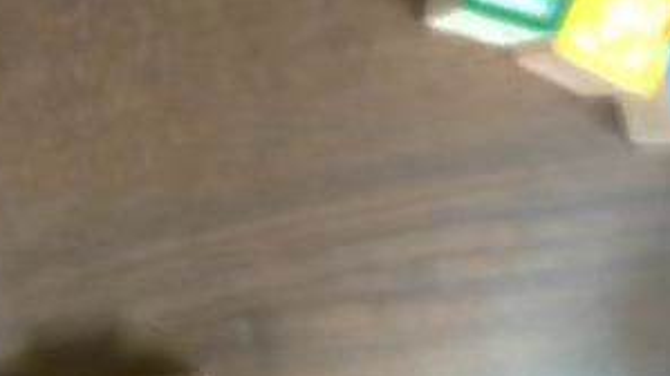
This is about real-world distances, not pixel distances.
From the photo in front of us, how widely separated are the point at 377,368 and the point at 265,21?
0.112m

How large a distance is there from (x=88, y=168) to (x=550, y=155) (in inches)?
5.60

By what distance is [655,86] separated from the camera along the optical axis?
20.9cm

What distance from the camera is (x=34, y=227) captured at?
209mm

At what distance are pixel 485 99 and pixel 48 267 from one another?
141 mm

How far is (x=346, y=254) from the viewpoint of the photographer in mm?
225

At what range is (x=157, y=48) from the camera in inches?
8.34

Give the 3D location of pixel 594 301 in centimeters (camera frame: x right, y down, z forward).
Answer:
(8.6, 3.8, 24.1)

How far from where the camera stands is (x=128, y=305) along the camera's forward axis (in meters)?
0.215

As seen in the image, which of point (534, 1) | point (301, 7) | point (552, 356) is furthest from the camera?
point (552, 356)

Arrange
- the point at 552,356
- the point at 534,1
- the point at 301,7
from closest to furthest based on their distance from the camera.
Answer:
1. the point at 534,1
2. the point at 301,7
3. the point at 552,356

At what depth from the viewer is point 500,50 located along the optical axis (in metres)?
0.228

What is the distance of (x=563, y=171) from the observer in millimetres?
236

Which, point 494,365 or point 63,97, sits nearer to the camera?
point 63,97

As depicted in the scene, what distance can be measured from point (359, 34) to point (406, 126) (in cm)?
3.1

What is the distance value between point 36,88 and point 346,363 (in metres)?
0.123

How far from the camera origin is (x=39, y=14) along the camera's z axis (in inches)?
8.10

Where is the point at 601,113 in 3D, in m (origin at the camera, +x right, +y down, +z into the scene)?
(0.086, -0.024, 0.237)

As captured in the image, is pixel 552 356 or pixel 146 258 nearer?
pixel 146 258

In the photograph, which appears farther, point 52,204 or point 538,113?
point 538,113

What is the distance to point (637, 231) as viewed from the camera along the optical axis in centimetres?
24.2

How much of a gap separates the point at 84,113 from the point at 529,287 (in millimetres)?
148

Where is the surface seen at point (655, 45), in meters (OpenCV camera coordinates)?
(0.089, -0.040, 0.205)
